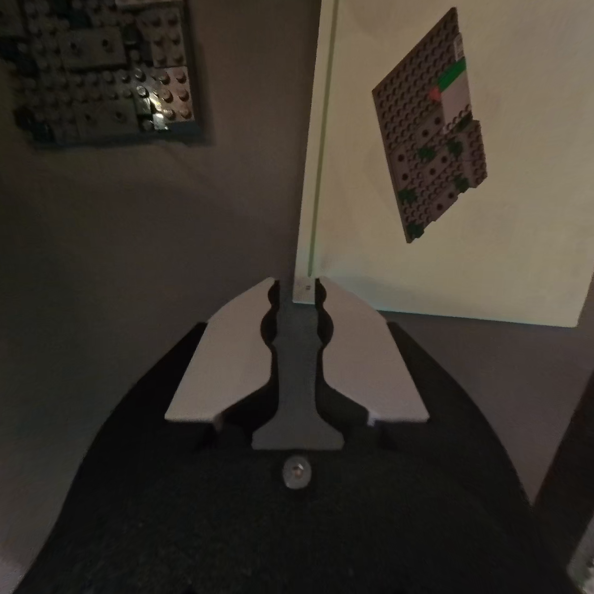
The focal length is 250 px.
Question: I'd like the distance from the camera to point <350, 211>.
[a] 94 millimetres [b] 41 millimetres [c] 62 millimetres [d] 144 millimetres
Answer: [d] 144 millimetres

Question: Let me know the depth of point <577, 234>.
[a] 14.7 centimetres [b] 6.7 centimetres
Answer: [a] 14.7 centimetres

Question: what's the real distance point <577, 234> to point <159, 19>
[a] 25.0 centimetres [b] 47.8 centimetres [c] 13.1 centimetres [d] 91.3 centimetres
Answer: [a] 25.0 centimetres

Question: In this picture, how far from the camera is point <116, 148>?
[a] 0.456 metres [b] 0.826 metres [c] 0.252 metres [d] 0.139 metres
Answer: [d] 0.139 metres

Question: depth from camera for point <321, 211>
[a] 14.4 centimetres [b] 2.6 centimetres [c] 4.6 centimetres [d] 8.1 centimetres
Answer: [a] 14.4 centimetres

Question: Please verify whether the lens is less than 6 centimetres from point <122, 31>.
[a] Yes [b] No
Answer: [b] No

